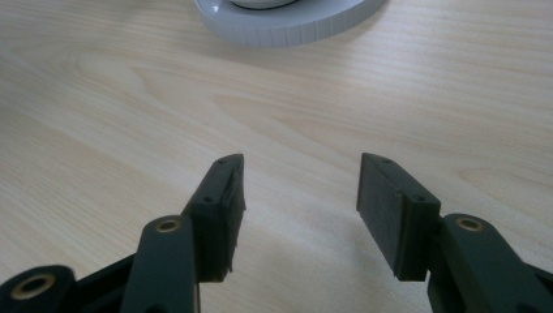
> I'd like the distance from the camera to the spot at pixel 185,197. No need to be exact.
Approximately 151 mm.
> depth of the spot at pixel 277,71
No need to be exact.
I'd estimate 188 mm.
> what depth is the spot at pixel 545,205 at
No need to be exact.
I'd say 116 mm.
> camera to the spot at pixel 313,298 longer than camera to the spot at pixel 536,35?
no
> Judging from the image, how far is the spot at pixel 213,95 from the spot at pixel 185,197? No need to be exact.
Around 72 mm.
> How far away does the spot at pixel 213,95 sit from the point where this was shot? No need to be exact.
I'd estimate 188 mm.
